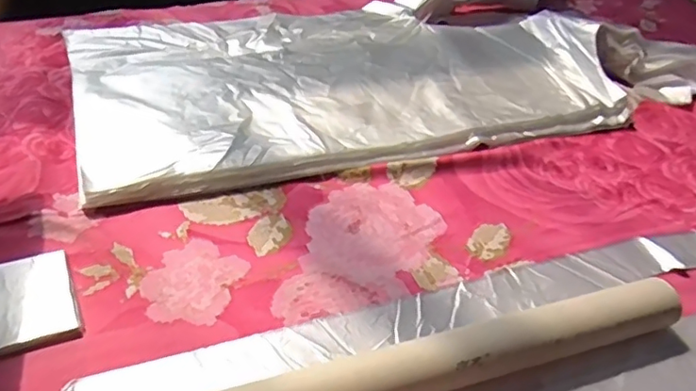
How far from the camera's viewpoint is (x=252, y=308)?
17.35 inches

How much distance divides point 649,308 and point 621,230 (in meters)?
0.124

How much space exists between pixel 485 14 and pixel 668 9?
10.61 inches

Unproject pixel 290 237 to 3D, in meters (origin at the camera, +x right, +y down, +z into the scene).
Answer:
(-0.051, 0.037, 0.500)

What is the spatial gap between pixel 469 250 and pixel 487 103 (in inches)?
8.28

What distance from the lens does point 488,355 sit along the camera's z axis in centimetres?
39.1

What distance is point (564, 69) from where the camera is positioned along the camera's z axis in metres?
0.714

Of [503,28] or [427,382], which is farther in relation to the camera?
[503,28]

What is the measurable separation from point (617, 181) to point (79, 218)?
1.681 feet

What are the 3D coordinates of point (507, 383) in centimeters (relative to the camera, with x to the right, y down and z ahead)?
(11.2, 13.3, 41.0)

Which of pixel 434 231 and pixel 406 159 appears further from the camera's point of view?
pixel 406 159

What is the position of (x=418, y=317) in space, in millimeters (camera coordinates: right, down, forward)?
(54, 95, 448)

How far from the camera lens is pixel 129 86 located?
60.8 centimetres

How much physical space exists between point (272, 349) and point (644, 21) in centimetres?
73.7

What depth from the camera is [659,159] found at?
0.626 metres

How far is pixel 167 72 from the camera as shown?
0.633m

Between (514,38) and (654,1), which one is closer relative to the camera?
(514,38)

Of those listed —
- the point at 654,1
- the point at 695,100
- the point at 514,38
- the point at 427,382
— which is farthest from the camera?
the point at 654,1

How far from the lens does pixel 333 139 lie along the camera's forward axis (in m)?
0.577

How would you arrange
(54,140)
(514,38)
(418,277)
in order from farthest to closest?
(514,38) → (54,140) → (418,277)

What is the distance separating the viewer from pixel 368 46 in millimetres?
709

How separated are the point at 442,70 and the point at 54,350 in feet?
1.665

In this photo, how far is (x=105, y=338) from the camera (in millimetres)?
405
